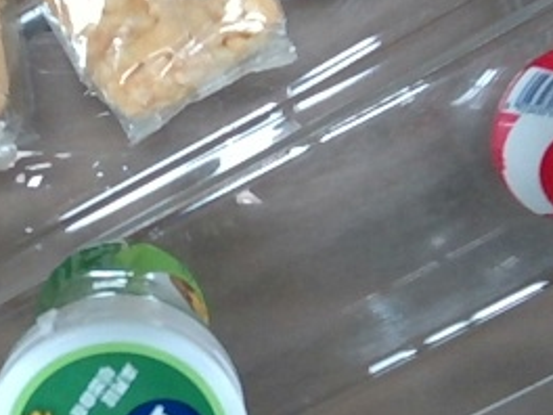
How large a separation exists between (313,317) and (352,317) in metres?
0.016

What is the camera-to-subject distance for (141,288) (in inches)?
7.30

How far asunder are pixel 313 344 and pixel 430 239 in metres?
0.064

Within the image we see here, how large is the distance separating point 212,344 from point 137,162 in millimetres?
162

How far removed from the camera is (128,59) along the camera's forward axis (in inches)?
10.61

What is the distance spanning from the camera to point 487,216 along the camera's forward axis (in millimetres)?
344

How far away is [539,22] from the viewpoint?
252 millimetres

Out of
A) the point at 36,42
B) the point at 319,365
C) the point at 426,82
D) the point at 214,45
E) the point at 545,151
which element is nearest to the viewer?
the point at 545,151

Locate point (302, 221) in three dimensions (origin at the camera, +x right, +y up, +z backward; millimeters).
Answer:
(10, -6, -334)

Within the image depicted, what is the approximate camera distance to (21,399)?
15.4 cm

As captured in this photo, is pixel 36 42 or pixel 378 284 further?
pixel 378 284

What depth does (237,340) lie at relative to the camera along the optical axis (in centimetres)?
33.7

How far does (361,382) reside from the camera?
350 millimetres

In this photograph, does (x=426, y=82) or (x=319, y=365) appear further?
(x=319, y=365)

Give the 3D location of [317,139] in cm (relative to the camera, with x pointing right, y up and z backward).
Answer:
(1.5, 2.7, -32.9)

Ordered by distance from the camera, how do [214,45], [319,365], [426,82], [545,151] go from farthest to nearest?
[319,365], [426,82], [214,45], [545,151]

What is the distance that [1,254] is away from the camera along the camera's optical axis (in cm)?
31.3

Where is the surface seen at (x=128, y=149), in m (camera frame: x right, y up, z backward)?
(-0.059, 0.023, -0.317)

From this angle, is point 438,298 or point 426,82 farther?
point 438,298

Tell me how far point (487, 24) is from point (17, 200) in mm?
191

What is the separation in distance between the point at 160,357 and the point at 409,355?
21.1 centimetres

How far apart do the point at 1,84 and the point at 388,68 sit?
0.150m

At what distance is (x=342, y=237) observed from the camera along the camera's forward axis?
0.338m
